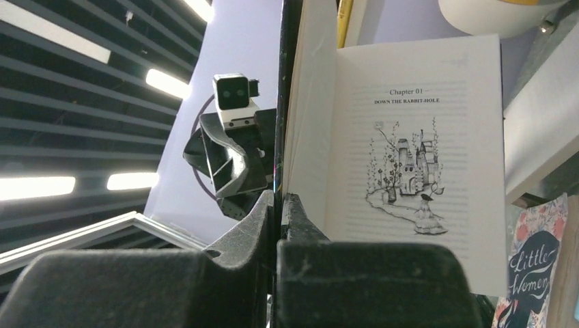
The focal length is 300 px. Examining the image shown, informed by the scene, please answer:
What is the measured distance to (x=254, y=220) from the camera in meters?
0.102

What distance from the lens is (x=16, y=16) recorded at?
143.5 centimetres

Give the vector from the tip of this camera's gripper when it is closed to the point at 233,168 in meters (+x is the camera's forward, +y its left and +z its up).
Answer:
(0.166, 0.060, 0.013)

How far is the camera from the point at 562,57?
0.419m

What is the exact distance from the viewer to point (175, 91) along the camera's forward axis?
107.17 inches

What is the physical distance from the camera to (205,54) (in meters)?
0.975

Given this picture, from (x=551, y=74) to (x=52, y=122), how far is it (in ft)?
7.468

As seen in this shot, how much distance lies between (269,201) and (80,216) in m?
2.653

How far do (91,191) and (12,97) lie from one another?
89.2 centimetres

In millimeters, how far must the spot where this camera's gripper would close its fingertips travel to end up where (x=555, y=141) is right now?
397

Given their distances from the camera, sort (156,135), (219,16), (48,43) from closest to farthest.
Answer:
1. (219,16)
2. (48,43)
3. (156,135)

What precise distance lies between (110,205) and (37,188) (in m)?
0.684

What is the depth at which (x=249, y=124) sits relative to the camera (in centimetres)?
38.4

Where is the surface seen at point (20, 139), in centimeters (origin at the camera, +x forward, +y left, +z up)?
(163.4, 153.4, 12.8)

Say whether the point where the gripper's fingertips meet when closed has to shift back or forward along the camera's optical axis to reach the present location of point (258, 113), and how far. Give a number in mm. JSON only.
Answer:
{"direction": "forward", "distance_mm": 238}

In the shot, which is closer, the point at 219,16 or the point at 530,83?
the point at 530,83

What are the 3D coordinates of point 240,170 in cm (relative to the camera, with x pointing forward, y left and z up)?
(28.8, 5.3, -0.8)

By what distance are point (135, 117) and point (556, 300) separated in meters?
2.650

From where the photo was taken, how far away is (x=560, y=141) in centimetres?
35.5

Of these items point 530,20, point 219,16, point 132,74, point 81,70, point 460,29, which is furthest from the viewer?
point 132,74

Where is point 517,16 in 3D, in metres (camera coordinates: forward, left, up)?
(0.547, -0.415, 0.274)

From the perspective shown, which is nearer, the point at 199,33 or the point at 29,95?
the point at 29,95

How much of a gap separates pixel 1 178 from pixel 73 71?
71.1 cm

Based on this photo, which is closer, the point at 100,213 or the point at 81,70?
the point at 81,70

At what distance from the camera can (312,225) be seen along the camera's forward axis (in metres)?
0.098

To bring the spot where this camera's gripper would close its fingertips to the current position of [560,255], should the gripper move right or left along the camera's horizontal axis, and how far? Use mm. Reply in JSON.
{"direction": "right", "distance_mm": 307}

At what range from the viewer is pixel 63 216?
2064mm
